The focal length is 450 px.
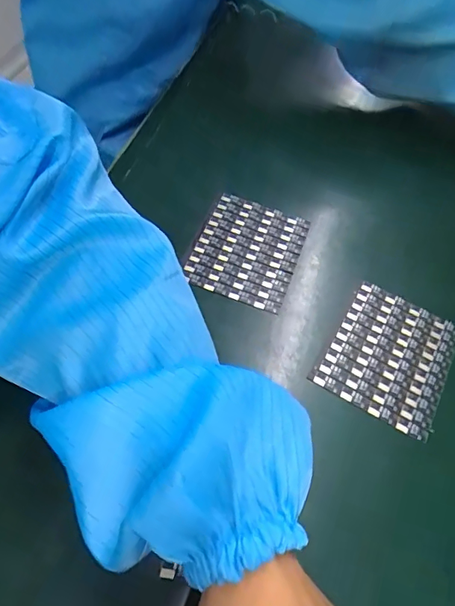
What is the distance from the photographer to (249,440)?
0.20 metres

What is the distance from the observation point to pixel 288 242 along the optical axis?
35.8 cm

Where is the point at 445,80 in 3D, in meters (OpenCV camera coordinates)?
(0.188, -0.193, 0.385)

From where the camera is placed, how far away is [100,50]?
550mm

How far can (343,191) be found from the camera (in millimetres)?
613

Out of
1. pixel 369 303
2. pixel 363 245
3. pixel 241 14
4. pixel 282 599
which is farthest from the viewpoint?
pixel 363 245

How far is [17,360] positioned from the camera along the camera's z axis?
238 millimetres

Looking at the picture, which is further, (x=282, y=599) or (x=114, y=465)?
(x=114, y=465)

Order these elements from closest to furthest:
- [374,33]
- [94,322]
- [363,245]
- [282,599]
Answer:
1. [282,599]
2. [94,322]
3. [374,33]
4. [363,245]

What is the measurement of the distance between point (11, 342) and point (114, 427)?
0.08 m

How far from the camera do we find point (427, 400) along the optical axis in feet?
0.98

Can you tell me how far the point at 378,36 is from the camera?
37.4 cm

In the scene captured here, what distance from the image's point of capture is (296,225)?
0.37 metres

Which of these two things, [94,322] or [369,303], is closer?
[94,322]

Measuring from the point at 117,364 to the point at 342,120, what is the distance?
41.1 cm

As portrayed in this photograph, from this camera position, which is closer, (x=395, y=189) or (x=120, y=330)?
(x=120, y=330)

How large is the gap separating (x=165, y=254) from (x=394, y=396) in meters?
0.18

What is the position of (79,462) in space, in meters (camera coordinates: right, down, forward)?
(-0.069, 0.074, 0.209)

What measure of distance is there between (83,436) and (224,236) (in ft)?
0.65

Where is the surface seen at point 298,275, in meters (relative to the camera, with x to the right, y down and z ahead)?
(0.055, -0.021, 0.345)

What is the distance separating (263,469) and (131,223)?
0.15 meters

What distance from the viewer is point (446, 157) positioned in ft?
1.63

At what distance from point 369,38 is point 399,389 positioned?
0.30m
